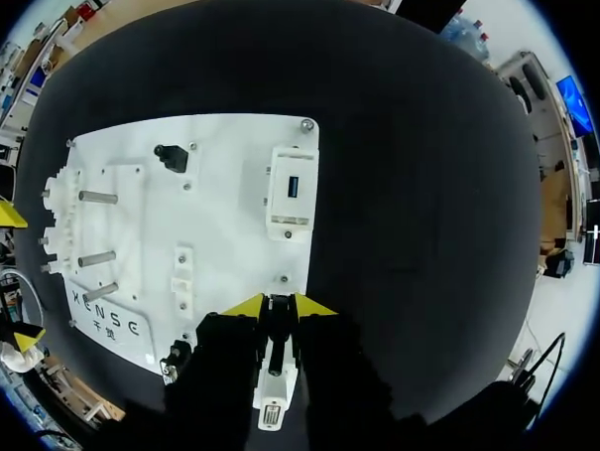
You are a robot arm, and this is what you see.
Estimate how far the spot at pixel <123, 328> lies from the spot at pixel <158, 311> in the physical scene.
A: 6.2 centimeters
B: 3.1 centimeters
A
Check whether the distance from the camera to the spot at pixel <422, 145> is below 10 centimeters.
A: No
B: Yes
A
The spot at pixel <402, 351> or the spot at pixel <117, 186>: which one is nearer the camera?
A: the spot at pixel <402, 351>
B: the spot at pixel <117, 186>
B
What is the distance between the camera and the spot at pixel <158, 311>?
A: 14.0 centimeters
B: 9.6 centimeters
A
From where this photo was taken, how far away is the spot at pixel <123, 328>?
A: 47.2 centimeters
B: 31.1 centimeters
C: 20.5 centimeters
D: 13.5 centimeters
D
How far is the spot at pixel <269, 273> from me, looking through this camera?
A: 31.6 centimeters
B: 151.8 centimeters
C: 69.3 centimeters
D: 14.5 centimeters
D
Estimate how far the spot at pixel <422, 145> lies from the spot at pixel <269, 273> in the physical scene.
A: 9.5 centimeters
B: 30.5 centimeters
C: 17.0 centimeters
C
